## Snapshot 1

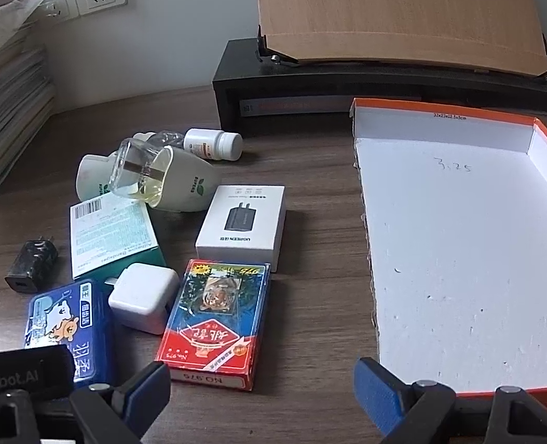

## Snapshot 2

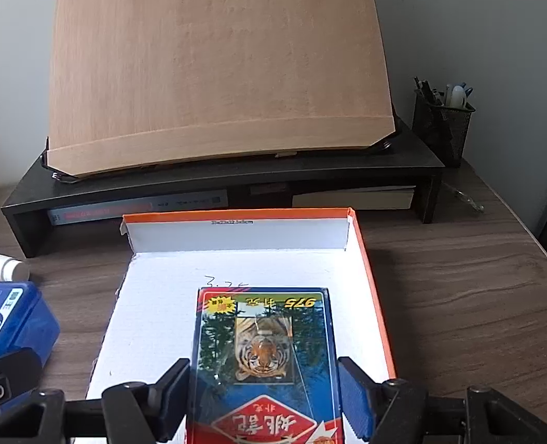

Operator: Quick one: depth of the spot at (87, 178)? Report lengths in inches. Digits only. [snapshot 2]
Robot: 14.3
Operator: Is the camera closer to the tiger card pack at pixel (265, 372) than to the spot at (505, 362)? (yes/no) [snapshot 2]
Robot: Yes.
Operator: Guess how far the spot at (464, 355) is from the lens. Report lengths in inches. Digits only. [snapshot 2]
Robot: 10.7
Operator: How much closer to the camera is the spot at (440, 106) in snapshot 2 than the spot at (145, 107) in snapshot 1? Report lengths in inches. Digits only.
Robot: 2.8
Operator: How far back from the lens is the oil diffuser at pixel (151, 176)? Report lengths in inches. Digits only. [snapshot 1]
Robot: 11.4
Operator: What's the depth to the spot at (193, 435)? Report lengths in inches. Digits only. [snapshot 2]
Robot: 4.1
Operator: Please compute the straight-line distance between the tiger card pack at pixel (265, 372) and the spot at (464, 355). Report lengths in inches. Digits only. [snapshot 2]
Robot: 8.9
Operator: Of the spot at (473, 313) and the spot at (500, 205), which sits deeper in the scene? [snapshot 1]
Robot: spot at (500, 205)
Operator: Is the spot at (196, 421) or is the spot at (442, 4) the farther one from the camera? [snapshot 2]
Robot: spot at (442, 4)
